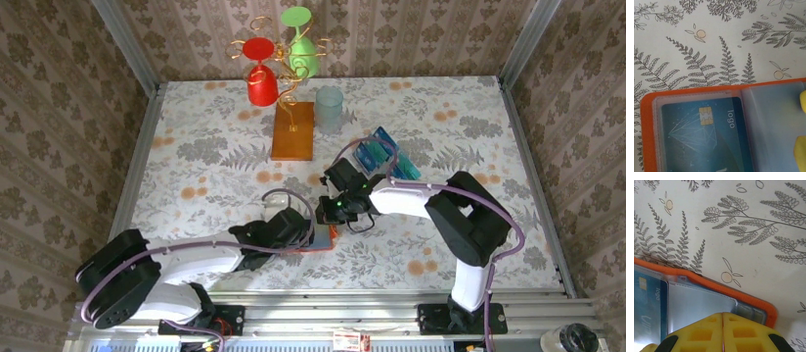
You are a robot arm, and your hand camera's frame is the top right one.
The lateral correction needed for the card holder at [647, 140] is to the left.
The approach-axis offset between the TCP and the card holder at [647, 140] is 8 millimetres.
